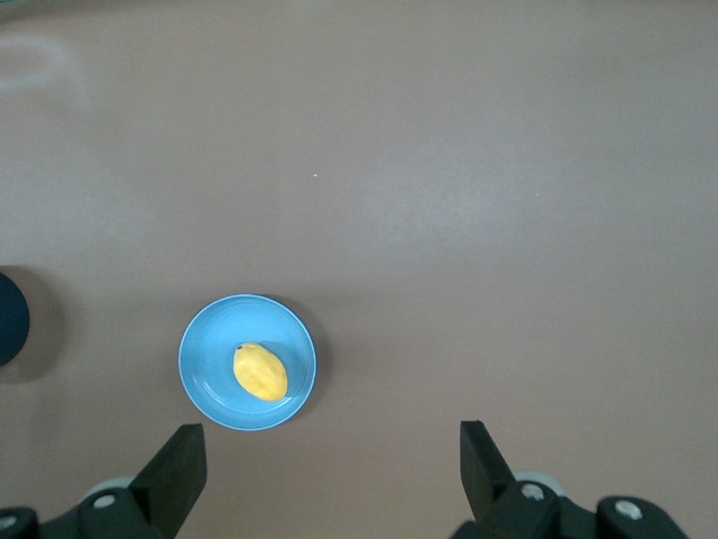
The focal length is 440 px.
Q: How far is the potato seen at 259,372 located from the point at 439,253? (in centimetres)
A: roughly 29.6 cm
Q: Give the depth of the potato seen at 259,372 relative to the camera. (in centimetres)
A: roughly 58.4 cm
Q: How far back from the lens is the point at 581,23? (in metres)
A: roughly 0.579 m
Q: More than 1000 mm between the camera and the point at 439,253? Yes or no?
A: no
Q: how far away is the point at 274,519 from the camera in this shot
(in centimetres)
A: roughly 65.8 cm
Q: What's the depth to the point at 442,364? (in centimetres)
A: roughly 62.7 cm
